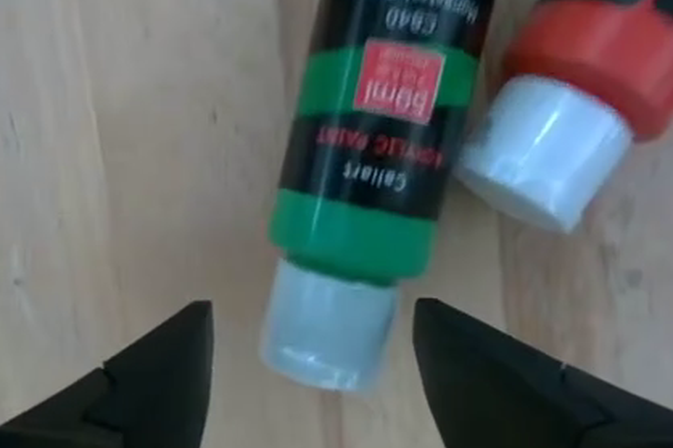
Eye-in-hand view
If I pad the canvas so the red bottle located at 620,36 ends up centred, which side needs the extra padding, left or right?
1: right
2: left
Answer:
1
Would the red bottle located at 620,36 be right of centre in a horizontally flipped copy of this image?
1: no
2: yes
Answer:
1
